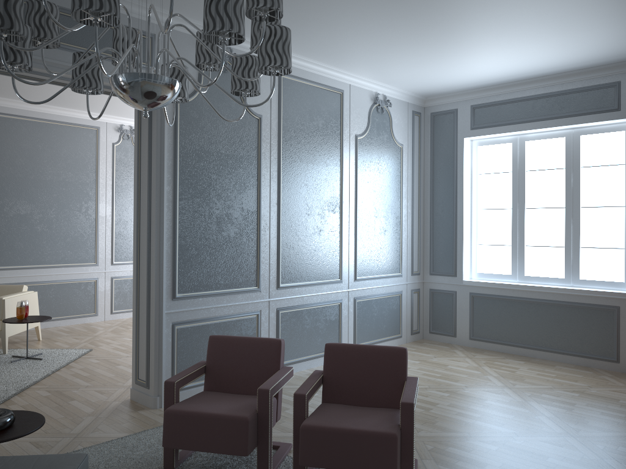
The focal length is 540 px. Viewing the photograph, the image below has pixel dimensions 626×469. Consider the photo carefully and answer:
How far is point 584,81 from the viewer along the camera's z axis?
16.5 feet

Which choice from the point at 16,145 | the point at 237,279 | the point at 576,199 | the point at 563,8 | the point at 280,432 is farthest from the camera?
the point at 16,145

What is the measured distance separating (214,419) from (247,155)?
2.28m

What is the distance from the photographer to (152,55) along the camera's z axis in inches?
146

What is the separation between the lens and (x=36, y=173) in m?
6.61

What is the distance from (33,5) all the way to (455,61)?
3.71 meters

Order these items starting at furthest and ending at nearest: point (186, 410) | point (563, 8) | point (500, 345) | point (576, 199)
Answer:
1. point (500, 345)
2. point (576, 199)
3. point (563, 8)
4. point (186, 410)

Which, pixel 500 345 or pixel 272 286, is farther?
pixel 500 345

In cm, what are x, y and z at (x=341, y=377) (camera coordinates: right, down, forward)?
(15, 82, 291)

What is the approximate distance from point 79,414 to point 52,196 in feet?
12.8

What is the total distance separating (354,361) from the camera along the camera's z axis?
291 centimetres

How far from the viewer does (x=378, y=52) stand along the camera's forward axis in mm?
4554

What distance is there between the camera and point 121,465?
2.83 m

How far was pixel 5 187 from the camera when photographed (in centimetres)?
636

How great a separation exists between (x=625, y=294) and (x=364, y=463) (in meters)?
3.52

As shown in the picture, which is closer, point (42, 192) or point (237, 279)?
point (237, 279)

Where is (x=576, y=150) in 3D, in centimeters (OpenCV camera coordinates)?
(254, -72, 524)

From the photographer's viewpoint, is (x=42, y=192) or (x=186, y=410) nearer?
(x=186, y=410)

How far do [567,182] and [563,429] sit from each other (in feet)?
8.83

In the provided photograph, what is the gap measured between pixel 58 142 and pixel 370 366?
5.55m

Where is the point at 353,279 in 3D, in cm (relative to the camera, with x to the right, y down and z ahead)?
(39, 53, 529)

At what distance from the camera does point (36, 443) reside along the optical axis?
3.14 meters

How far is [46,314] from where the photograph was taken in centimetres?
670
